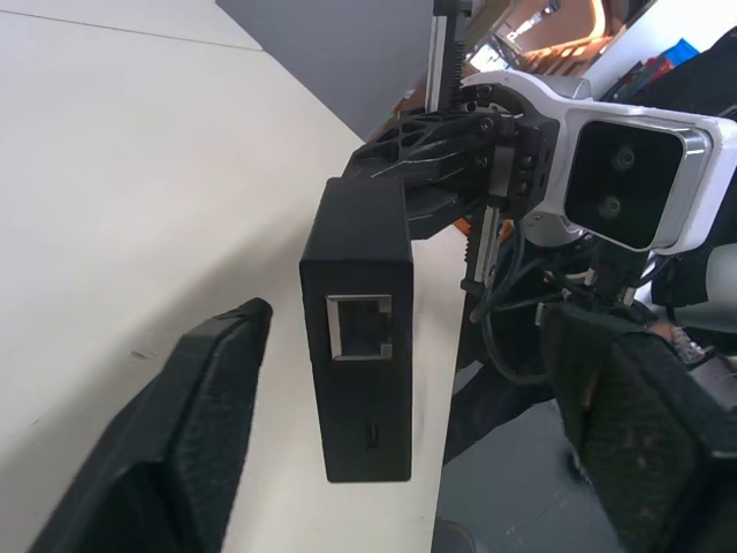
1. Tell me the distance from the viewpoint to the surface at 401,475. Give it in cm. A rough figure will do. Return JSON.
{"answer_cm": 10}
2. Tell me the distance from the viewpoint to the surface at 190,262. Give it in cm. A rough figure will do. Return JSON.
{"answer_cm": 24}
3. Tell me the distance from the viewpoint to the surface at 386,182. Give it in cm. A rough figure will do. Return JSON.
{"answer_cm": 11}
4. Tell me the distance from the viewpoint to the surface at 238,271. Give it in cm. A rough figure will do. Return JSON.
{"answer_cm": 26}
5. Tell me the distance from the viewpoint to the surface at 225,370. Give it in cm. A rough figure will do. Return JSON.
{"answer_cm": 8}
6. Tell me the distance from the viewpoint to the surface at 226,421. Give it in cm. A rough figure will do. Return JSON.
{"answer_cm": 7}
